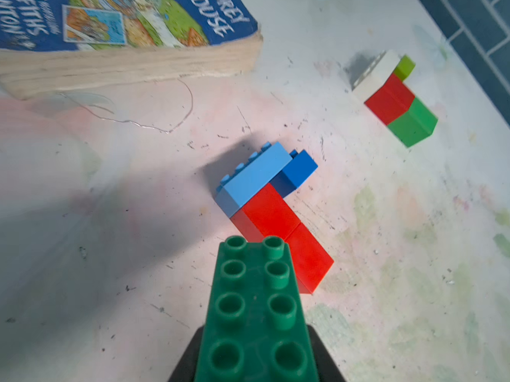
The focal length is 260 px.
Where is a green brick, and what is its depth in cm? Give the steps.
Position in the image: (414, 125)
Opposite edges: (403, 113), (426, 137)
Span in the image = sqrt((426 - 403)^2 + (137 - 113)^2) = 33 px
Actual span: about 3.7 cm
Distance from the camera = focal length * actual span / span in the image = 260 * 3.7 / 33 = 29.2 cm
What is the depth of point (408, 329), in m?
0.237
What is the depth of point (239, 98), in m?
0.251
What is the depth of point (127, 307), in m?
0.168
